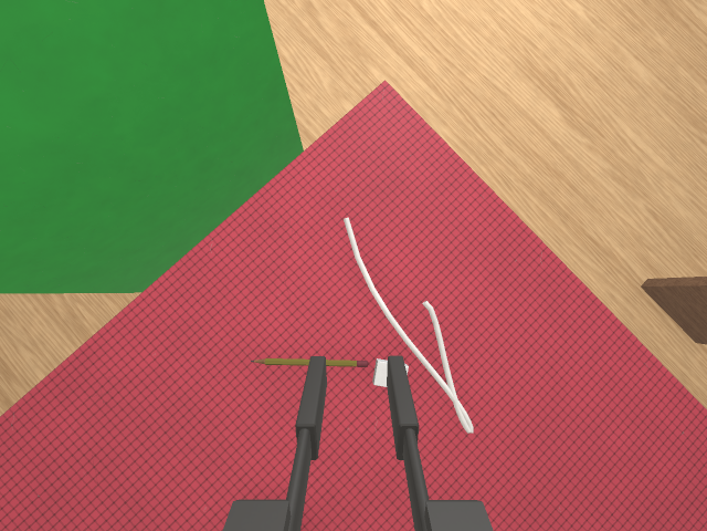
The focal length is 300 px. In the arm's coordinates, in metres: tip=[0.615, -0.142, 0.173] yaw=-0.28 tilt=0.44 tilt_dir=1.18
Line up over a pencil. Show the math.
Pencil: at (306, 362)
Going straight down, the gripper lands at: (347, 321)
Error right in the picture ~ -0.046 m
Error up in the picture ~ -0.044 m
Picture right, in the arm's axes = (cos(yaw), sin(yaw)) = (cos(-0.28), sin(-0.28)) = (0.961, -0.276)
Picture up, in the arm's axes = (-sin(yaw), cos(yaw)) = (0.276, 0.961)
Move = error right * picture right + error up * picture up = -0.046 * (0.961, -0.276) + (-0.044) * (0.276, 0.961) = (-0.056, -0.030) m
Goal = tip + move = (0.615, -0.142) + (-0.056, -0.030) = (0.559, -0.172) m
Length of the move = sqrt((-0.056)**2 + (-0.030)**2) = 0.064 m
Lined up already (within 0.02 m)? 0.064 >= 0.02, so no
